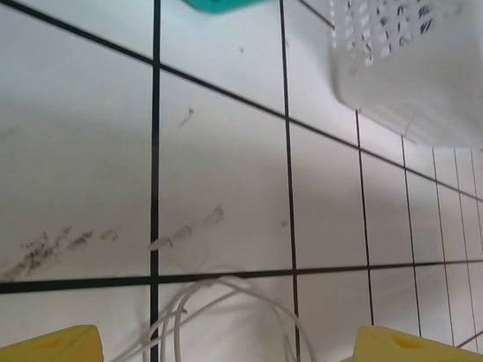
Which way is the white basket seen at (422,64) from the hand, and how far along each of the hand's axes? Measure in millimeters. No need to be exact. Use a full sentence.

My fingers reach the white basket once I move 119 mm right, 60 mm up and 162 mm forward.

